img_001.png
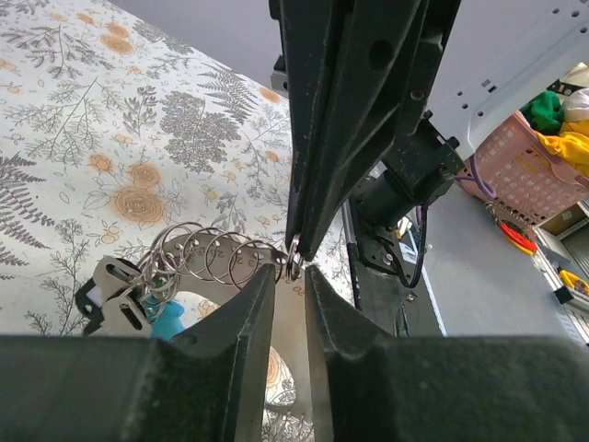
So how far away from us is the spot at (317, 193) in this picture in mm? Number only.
136
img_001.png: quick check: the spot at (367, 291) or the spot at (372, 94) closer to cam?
spot at (372, 94)
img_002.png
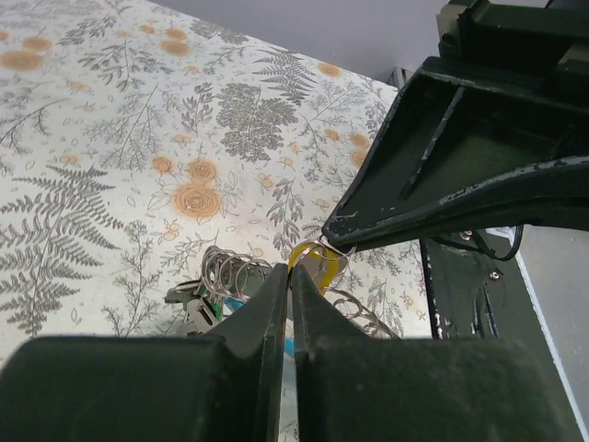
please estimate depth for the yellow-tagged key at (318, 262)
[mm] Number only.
162
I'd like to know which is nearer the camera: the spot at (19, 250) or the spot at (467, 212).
spot at (467, 212)
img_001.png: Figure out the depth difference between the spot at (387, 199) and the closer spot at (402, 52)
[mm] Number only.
330
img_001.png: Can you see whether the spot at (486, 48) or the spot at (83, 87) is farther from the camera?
spot at (486, 48)
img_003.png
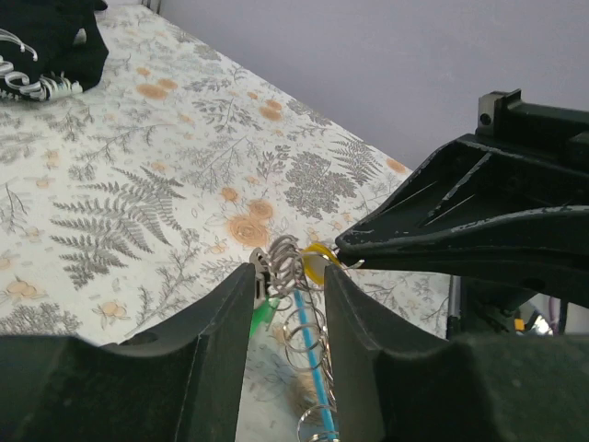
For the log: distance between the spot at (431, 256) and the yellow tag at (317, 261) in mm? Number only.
51
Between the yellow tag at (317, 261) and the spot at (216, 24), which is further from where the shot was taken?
spot at (216, 24)
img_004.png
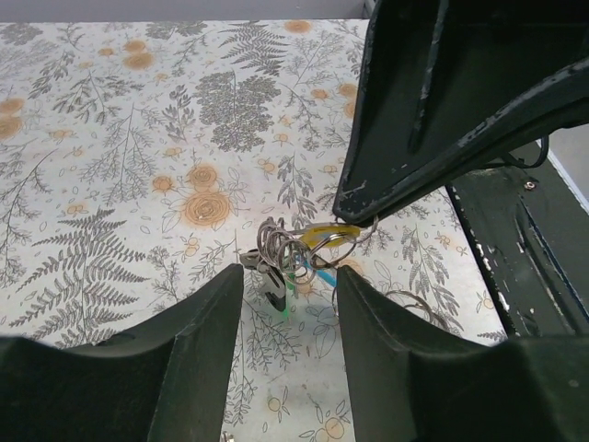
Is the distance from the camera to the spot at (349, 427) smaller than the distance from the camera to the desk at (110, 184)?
yes
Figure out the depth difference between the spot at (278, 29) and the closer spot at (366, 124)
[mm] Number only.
401
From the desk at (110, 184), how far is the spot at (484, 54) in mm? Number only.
337
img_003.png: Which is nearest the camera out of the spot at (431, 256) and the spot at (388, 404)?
spot at (388, 404)
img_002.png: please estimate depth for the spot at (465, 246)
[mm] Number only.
393
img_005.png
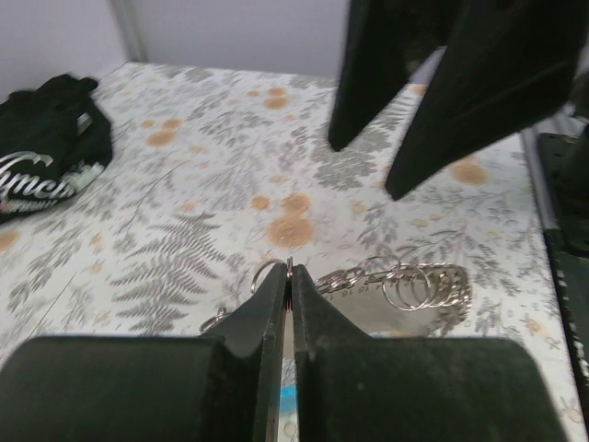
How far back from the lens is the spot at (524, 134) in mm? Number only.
458
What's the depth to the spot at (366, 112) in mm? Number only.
178
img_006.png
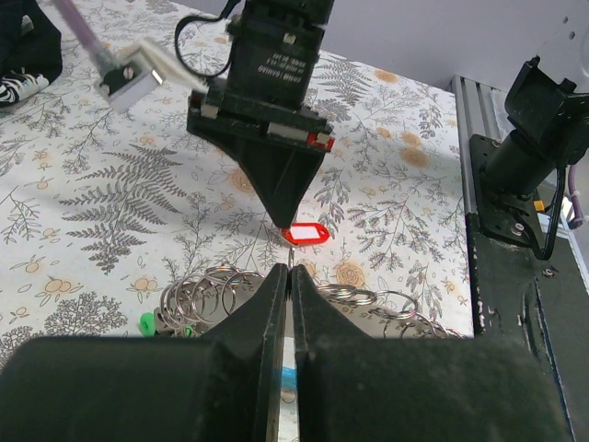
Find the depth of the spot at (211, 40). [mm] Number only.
560
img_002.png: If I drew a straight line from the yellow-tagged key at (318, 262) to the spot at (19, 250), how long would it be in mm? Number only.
235
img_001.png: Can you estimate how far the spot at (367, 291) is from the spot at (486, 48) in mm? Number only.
558
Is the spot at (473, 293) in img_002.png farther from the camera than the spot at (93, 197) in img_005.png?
no
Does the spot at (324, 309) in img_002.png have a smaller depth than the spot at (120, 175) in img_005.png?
yes
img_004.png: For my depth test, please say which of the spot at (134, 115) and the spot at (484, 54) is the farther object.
spot at (134, 115)
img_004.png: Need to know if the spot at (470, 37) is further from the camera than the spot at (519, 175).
no
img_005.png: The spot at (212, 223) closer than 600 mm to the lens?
yes
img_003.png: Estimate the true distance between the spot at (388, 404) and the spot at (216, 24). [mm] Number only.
797
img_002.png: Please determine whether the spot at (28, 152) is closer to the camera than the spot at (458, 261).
yes
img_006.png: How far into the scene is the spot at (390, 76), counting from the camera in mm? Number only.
602
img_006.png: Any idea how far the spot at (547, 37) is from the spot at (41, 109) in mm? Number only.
750
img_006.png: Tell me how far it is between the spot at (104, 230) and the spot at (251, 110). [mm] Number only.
167
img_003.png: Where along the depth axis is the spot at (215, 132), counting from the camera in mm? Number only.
475
